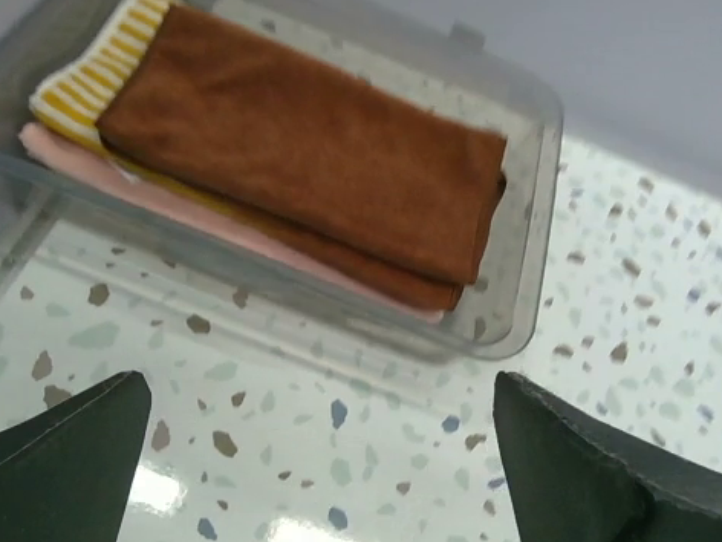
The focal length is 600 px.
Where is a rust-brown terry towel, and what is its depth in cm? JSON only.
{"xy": [247, 120], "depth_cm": 45.4}
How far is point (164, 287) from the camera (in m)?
0.453
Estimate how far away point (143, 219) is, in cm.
40.8
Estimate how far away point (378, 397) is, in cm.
45.4
